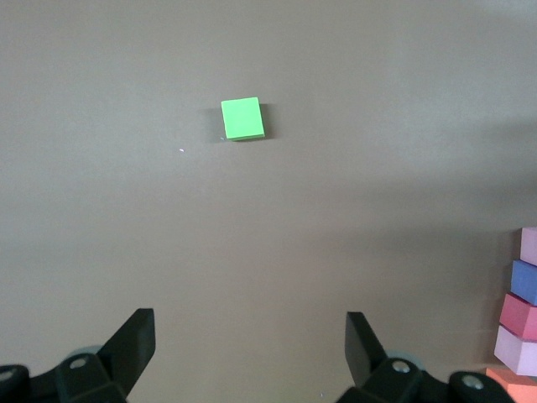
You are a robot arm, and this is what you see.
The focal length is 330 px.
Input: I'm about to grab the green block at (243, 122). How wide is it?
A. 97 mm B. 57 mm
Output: B. 57 mm
